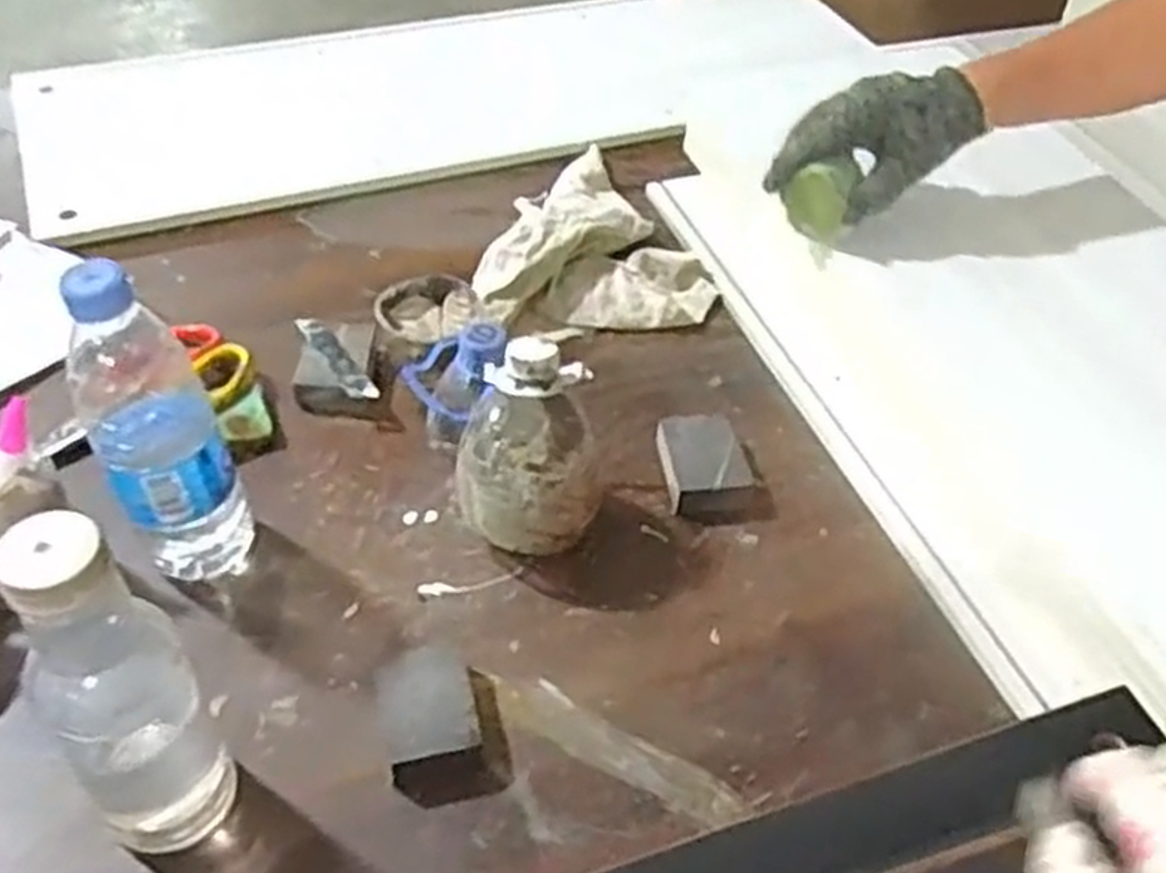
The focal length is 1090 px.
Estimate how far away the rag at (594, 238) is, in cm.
89.2
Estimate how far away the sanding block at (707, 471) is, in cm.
74.3
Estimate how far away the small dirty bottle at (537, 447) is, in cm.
66.8
